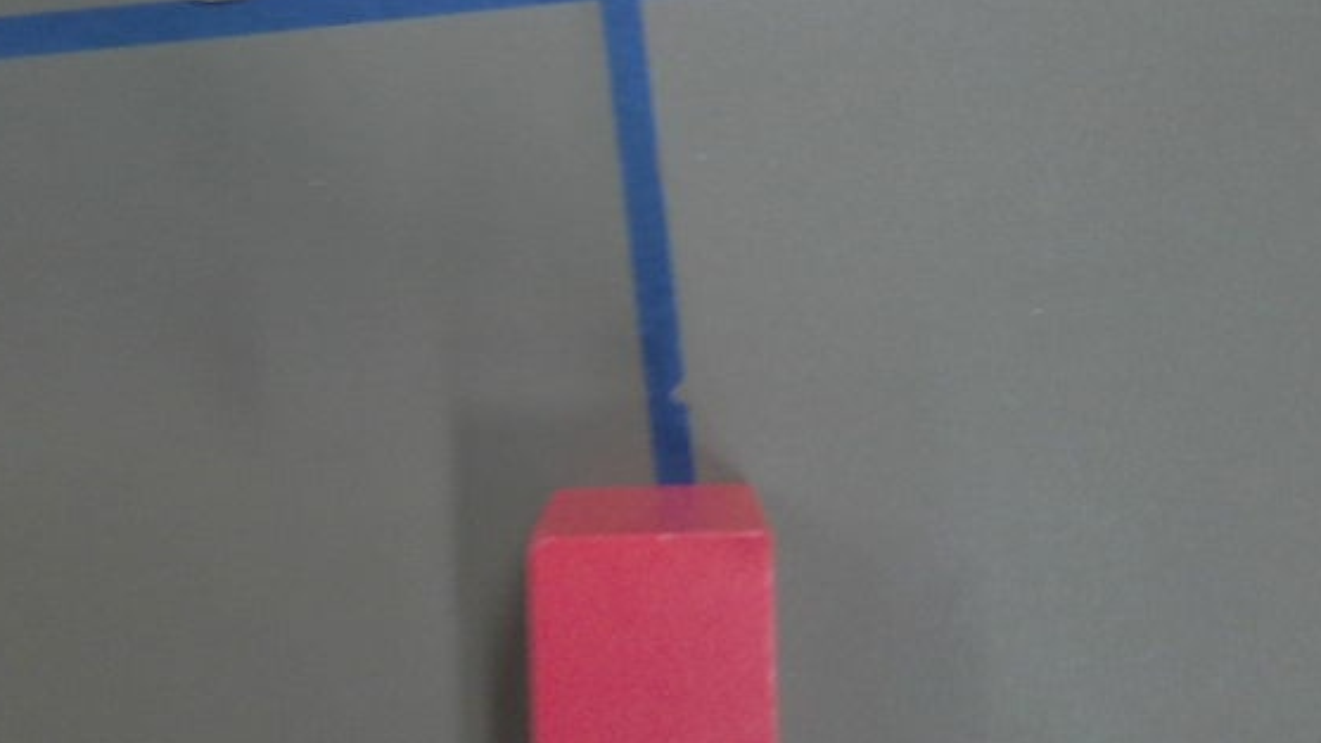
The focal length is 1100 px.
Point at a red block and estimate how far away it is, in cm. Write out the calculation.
Pixel: (653, 625)
Edge pixels: (532, 642), (774, 635)
Apparent size = sqrt((774 - 532)**2 + (642 - 635)**2) = 242 px
Physical size ~ 4.8 cm
Depth = focal length * physical size / apparent size = 1100 * 4.8 / 242 = 21.8 cm
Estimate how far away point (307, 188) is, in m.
0.266
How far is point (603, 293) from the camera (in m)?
0.268
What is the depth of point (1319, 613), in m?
0.275
